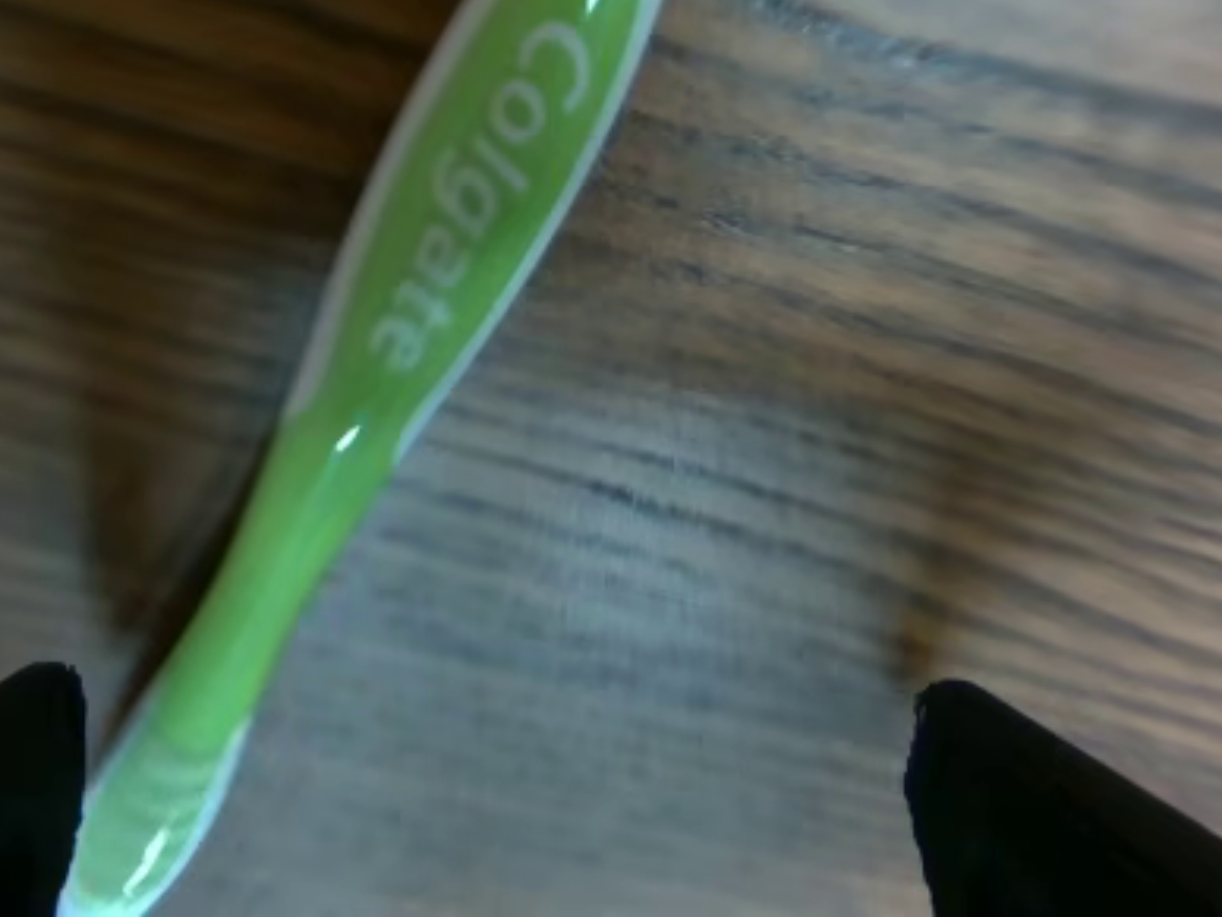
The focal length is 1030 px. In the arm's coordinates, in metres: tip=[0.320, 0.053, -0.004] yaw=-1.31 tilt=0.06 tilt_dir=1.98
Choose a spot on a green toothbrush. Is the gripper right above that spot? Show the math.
Green toothbrush: pixel (511, 108)
Going straight down, the gripper lands at: (499, 656)
Offset right in the image ~ 0.001 m
Offset up in the image ~ 0.057 m
Image right, in the arm's axes = (cos(yaw), sin(yaw)) = (cos(-1.31), sin(-1.31)) = (0.258, -0.966)
Image up, in the arm's axes = (-sin(yaw), cos(yaw)) = (0.966, 0.258)
Move = offset right * image right + offset up * image up = 0.001 * (0.258, -0.966) + 0.057 * (0.966, 0.258) = (0.055, 0.014) m
Goal = tip + move = (0.320, 0.053) + (0.055, 0.014) = (0.375, 0.067) m
Length of the move = sqrt(0.055**2 + 0.014**2) = 0.057 m
Lined up (within 0.02 m)? 0.057 >= 0.02, so no
